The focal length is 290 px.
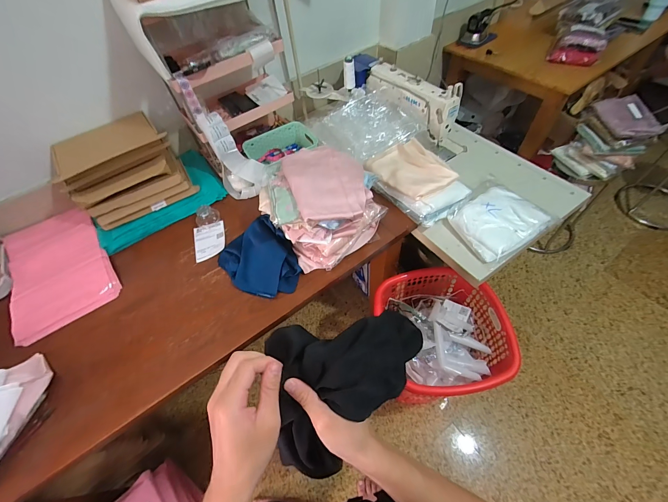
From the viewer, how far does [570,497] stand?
3.755 feet

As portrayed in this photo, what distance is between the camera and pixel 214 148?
1034 mm

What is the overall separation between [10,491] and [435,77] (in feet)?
8.035

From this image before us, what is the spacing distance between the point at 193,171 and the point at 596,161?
176.8 centimetres

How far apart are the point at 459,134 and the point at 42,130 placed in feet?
5.447

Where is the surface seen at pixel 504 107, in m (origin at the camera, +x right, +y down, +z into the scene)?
(1.169, -0.979, 2.016)

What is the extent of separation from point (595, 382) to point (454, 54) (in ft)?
6.179

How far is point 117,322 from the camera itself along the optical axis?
85.0 cm

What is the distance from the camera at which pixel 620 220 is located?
1.869 metres

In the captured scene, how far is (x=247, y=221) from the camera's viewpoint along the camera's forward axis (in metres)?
1.037

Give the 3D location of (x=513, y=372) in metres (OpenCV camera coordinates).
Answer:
(0.542, 0.366, 0.889)

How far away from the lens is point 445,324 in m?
1.112

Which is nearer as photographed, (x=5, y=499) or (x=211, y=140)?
(x=5, y=499)

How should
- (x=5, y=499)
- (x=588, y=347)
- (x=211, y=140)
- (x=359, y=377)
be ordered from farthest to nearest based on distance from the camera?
(x=588, y=347) > (x=211, y=140) > (x=5, y=499) > (x=359, y=377)

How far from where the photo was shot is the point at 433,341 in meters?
1.054

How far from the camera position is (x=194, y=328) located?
0.806 m

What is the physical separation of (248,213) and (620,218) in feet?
7.507

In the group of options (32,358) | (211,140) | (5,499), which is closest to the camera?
(5,499)

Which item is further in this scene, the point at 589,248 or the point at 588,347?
the point at 589,248

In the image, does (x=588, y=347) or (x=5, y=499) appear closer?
(x=5, y=499)

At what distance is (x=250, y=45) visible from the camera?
95.5 centimetres

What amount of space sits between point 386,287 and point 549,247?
1261 millimetres

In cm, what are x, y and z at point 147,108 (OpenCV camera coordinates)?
(-68.5, -52.1, 107.9)
